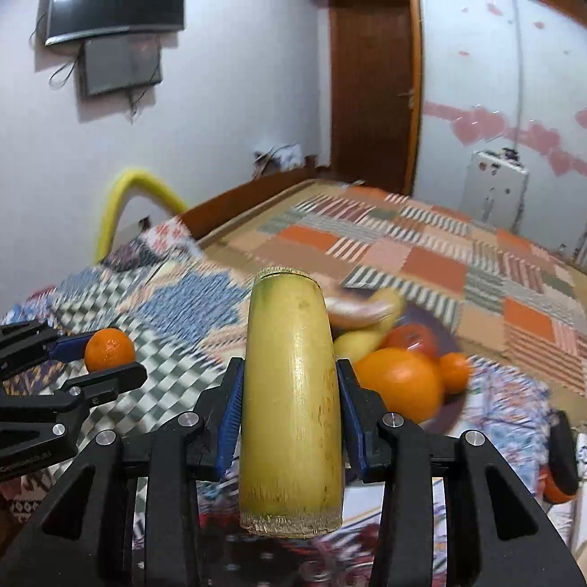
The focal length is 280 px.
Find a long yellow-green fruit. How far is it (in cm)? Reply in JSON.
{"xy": [291, 453], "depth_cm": 7.5}
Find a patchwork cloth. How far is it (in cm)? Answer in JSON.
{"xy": [507, 296], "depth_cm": 59.0}
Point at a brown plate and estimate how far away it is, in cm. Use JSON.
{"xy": [414, 314], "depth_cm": 26.3}
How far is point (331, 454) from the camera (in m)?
0.08
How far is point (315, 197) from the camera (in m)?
1.10
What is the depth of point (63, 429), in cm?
8.8
